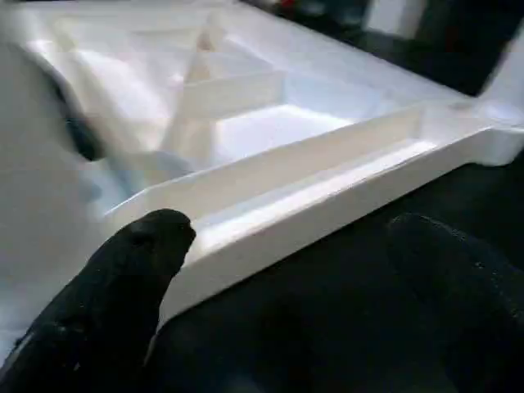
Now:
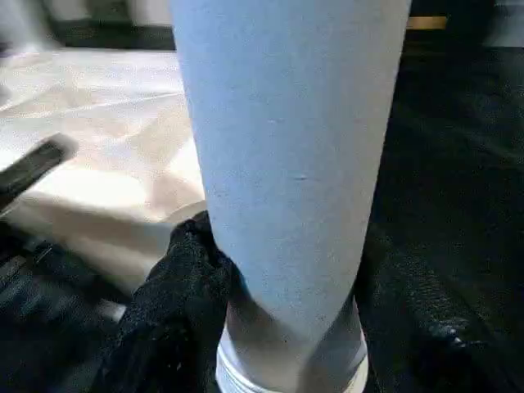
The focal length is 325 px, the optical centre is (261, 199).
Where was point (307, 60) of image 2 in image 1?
out of view
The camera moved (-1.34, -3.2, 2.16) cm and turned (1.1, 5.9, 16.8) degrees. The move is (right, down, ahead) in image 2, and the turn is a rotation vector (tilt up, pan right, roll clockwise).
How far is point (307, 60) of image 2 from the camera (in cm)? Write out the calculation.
Same point in image 1: out of view, so can't triangulate
Depth ≈ 5.6 cm
